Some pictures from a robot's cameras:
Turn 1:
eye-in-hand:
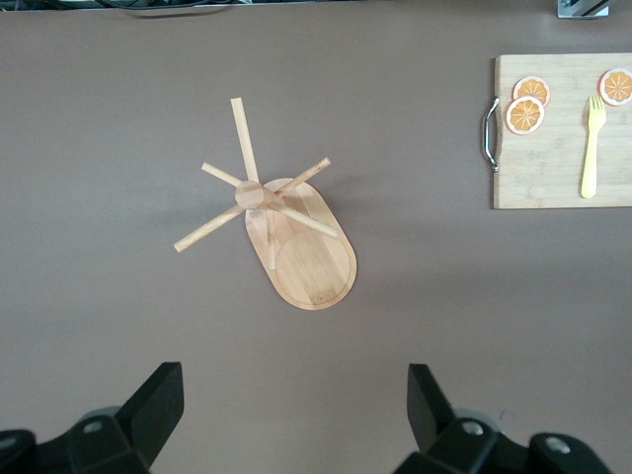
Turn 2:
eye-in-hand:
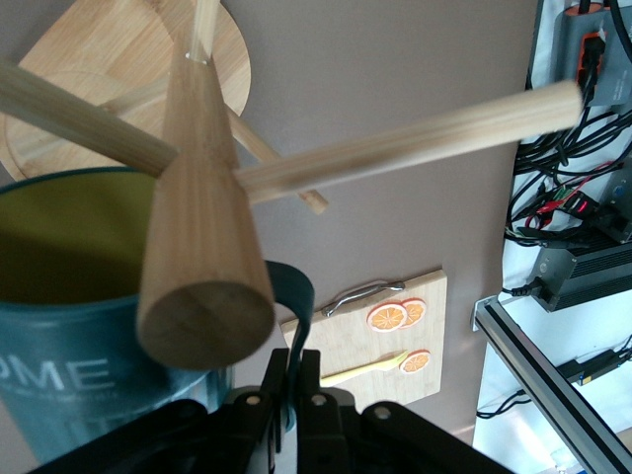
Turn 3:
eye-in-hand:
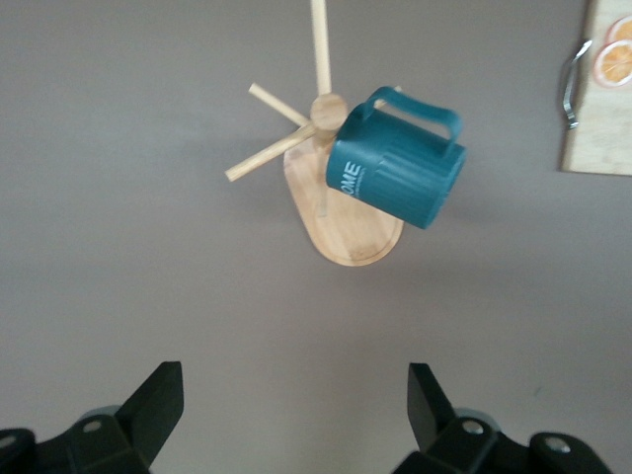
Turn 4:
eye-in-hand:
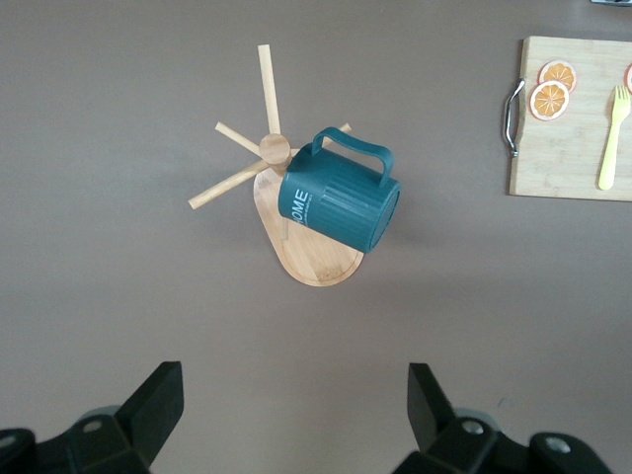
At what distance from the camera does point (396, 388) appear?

Roughly 25.0 inches.

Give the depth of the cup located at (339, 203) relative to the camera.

About 13.5 inches.

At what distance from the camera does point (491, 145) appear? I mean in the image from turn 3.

21.6 inches, roughly.

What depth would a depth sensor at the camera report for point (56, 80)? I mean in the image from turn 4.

About 22.0 inches from the camera.

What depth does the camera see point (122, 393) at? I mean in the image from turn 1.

About 24.8 inches from the camera.

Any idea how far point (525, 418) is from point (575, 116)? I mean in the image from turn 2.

It comes to 46.9 inches.

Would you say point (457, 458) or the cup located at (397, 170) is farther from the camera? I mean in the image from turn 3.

The cup located at (397, 170), I'd say.

